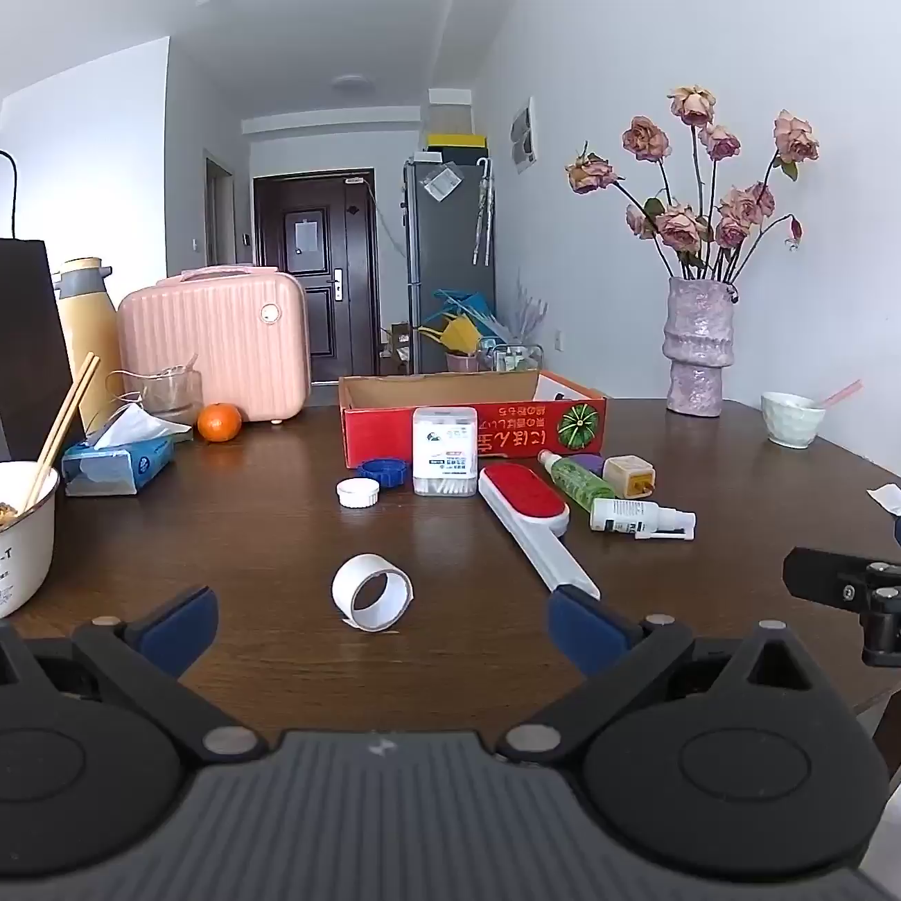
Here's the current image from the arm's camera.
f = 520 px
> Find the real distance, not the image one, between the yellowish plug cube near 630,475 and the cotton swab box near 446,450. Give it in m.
0.190 metres
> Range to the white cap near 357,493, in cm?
50.6 centimetres
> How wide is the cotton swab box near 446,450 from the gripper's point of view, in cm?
6.5 centimetres
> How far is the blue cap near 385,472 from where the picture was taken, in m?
0.567 metres
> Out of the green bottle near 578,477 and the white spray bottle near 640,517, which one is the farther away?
The green bottle
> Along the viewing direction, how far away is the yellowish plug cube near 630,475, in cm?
48.2 centimetres
